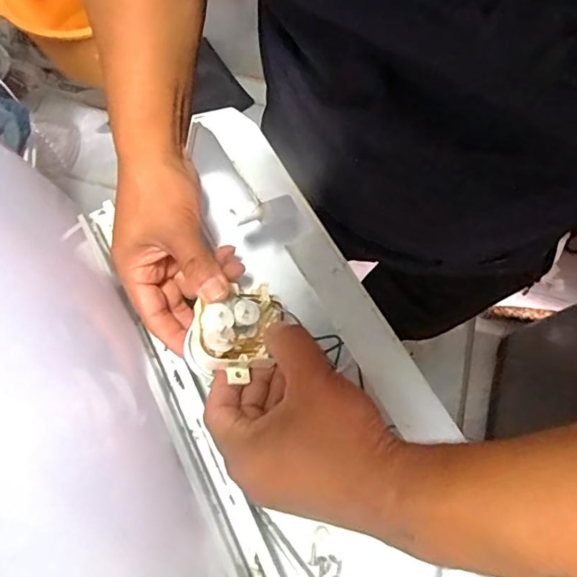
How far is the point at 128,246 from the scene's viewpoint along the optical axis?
0.352 meters

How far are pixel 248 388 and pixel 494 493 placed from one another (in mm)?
164

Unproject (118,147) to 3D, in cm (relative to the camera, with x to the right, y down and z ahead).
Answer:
(-12.5, -10.5, 34.9)

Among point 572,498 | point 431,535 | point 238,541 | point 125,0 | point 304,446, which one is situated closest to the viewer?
point 572,498

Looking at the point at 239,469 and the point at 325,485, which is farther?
the point at 239,469

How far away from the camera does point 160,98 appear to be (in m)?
0.344

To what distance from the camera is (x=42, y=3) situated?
1.039 meters

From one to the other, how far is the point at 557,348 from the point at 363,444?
83.7 centimetres

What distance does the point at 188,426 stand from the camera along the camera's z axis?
0.389 meters

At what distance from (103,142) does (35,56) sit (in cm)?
26.9

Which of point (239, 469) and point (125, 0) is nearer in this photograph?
point (239, 469)

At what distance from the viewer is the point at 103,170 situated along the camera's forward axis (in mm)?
1329

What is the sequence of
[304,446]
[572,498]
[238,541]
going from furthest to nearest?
[238,541] > [304,446] > [572,498]

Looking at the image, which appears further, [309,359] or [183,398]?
[183,398]

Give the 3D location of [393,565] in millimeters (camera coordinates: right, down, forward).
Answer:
(73, 191, 375)

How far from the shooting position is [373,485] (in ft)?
0.824

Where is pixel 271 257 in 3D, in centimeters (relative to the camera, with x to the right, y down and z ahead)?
(-1.6, -3.0, 42.9)

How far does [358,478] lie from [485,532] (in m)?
0.059

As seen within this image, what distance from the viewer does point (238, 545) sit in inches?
14.30

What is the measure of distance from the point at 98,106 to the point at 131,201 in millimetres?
1229

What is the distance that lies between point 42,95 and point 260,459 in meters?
1.262

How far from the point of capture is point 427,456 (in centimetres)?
25.8

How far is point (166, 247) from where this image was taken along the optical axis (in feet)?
1.135
